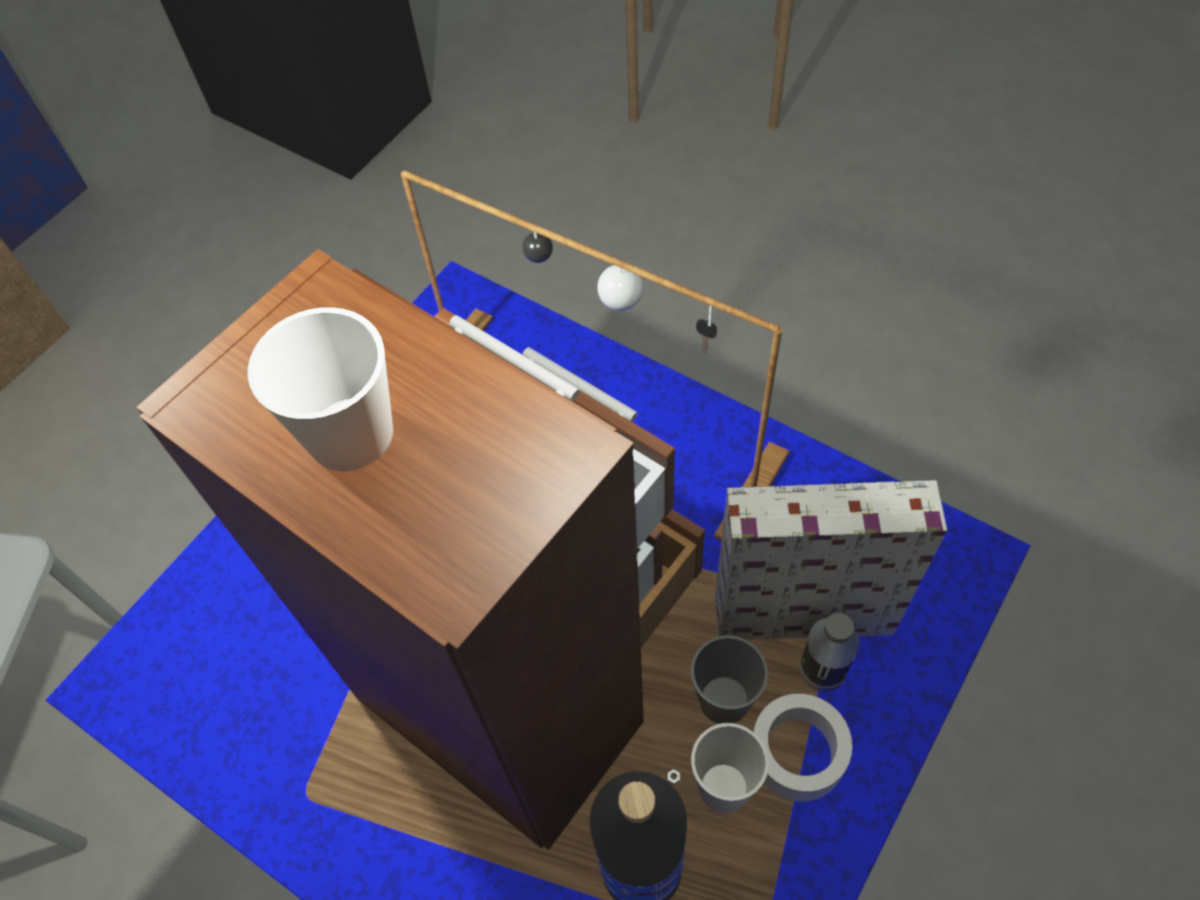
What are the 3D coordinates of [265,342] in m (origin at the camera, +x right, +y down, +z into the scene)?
(-0.208, -0.067, 0.653)

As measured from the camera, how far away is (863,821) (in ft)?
3.80

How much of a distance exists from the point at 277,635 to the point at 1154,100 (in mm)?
2707

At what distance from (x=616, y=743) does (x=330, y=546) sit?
0.59 meters

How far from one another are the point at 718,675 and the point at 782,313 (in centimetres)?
144.3

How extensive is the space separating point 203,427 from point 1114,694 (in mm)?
1859

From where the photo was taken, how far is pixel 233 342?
760 mm

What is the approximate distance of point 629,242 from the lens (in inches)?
104.83

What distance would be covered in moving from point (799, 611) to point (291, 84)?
205.4 centimetres

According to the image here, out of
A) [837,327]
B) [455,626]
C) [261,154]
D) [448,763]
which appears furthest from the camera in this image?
[261,154]

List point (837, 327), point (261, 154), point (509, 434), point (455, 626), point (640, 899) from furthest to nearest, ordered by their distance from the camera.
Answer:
point (261, 154) > point (837, 327) > point (640, 899) > point (509, 434) > point (455, 626)

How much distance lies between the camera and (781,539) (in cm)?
104.2

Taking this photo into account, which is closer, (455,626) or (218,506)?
(455,626)

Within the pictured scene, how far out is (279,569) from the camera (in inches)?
33.47

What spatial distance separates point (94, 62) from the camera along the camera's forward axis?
10.280 feet

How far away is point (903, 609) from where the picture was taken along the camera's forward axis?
47.22 inches

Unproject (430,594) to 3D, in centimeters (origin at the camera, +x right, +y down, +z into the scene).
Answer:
(-10.5, 8.9, 65.0)

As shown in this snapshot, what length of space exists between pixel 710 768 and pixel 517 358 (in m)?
0.60

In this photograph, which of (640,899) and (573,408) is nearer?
(573,408)

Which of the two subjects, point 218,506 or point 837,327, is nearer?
point 218,506

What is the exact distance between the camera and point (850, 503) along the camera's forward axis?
1051 millimetres

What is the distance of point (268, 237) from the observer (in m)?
2.73

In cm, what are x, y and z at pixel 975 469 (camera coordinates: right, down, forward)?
(81.2, 4.2, 227.6)
